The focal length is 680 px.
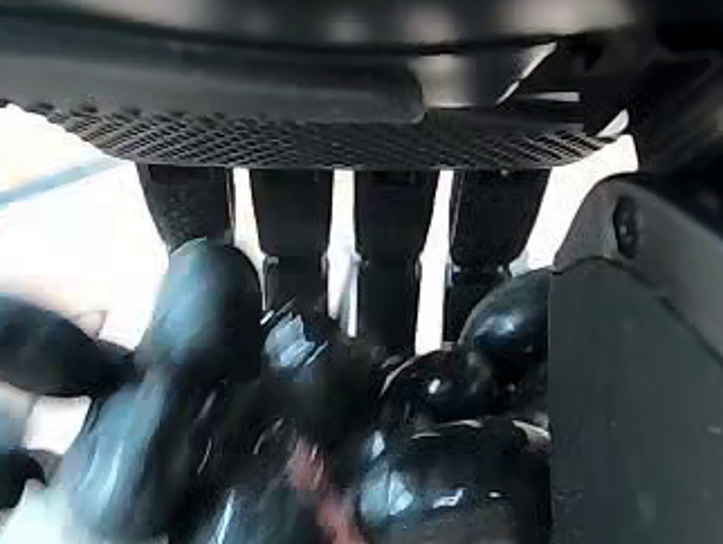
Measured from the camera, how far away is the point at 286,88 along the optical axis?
6.3 centimetres

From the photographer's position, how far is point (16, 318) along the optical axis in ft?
0.32

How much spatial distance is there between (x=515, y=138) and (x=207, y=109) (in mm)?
37

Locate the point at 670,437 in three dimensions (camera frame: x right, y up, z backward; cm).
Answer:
(2.9, -1.5, -6.3)

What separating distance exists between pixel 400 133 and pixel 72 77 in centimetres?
3.8

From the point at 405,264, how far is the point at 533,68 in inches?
3.51

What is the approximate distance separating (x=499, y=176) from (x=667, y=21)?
0.06 metres

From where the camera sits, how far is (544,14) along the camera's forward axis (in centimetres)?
6.3

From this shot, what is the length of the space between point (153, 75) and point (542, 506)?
0.220 ft

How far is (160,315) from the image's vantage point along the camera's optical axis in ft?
0.32

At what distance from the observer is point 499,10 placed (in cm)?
6.1

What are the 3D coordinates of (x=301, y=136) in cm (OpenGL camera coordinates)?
(-0.7, 1.6, -8.5)

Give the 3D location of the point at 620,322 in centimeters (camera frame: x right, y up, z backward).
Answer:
(2.5, -0.5, -6.7)

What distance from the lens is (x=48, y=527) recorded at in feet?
0.31

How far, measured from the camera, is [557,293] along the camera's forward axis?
0.249 ft

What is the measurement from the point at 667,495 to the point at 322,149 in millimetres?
55

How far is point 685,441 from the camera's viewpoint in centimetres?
6.1

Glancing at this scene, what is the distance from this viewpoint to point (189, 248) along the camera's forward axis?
0.10 metres
